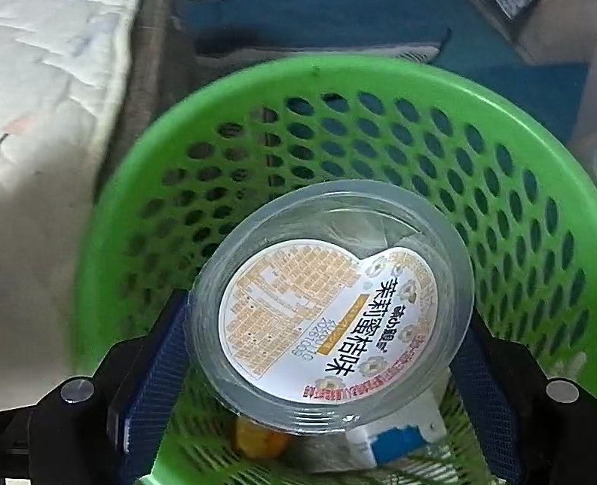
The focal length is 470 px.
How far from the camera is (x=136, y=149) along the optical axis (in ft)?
0.74

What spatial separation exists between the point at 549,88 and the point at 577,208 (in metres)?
0.60

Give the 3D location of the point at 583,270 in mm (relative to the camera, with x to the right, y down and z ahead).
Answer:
(148, 19, 211)

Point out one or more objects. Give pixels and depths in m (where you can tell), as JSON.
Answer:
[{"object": "small jelly cup", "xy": [333, 304], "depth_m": 0.113}, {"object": "green mesh basket", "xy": [578, 236]}]

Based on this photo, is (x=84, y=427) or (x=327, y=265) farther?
(x=327, y=265)

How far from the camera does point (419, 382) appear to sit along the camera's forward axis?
0.308ft

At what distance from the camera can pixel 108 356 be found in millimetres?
90

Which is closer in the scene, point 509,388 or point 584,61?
point 509,388

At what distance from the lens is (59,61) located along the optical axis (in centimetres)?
31.6

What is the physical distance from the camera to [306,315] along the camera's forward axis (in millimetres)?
112

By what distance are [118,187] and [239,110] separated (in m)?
0.09

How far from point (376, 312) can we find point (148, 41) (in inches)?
12.59

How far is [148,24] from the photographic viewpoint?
1.144 feet

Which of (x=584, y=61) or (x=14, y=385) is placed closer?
(x=14, y=385)

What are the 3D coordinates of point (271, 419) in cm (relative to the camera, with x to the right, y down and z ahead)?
(-0.6, 3.8, 9.4)

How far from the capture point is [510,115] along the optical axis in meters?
0.24

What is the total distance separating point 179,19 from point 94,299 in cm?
32.8

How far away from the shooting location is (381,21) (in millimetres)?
837
